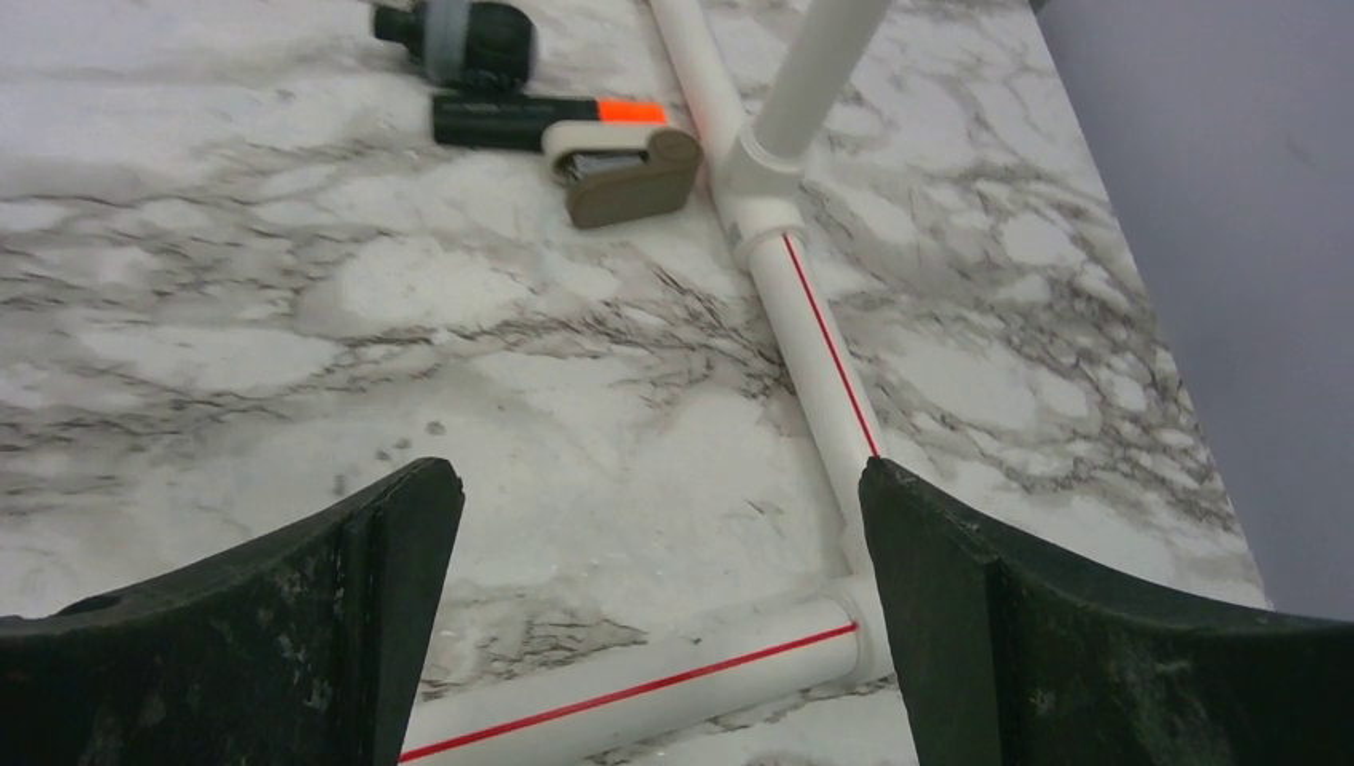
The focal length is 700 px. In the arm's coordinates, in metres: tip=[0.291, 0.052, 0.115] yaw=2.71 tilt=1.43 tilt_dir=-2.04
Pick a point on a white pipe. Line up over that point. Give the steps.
White pipe: pixel (543, 718)
Going straight down, the gripper lands at: (590, 593)
Error right in the image ≈ -0.013 m
Error up in the image ≈ -0.040 m
Image right, in the arm's axes = (cos(yaw), sin(yaw)) = (cos(2.71), sin(2.71)) = (-0.908, 0.418)
Image up, in the arm's axes = (-sin(yaw), cos(yaw)) = (-0.418, -0.908)
Move = error right × image right + error up × image up = -0.013 × (-0.908, 0.418) + (-0.040) × (-0.418, -0.908) = (0.029, 0.031) m
Goal = tip + move = (0.291, 0.052) + (0.029, 0.031) = (0.320, 0.083) m
Distance to move = √(0.029² + 0.031²) = 0.042 m
Already lined up (within 0.02 m)? 0.042 ≥ 0.02, so no
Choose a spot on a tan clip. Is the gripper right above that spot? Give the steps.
Tan clip: pixel (628, 166)
Going straight down, the gripper lands at: (590, 593)
Error right in the image ≈ -0.001 m
Error up in the image ≈ 0.169 m
Image right, in the arm's axes = (cos(yaw), sin(yaw)) = (cos(2.71), sin(2.71)) = (-0.908, 0.418)
Image up, in the arm's axes = (-sin(yaw), cos(yaw)) = (-0.418, -0.908)
Move = error right × image right + error up × image up = -0.001 × (-0.908, 0.418) + 0.169 × (-0.418, -0.908) = (-0.070, -0.154) m
Goal = tip + move = (0.291, 0.052) + (-0.070, -0.154) = (0.221, -0.102) m
Distance to move = √((-0.070)² + (-0.154)²) = 0.169 m
Lined up (within 0.02 m)? 0.169 ≥ 0.02, so no
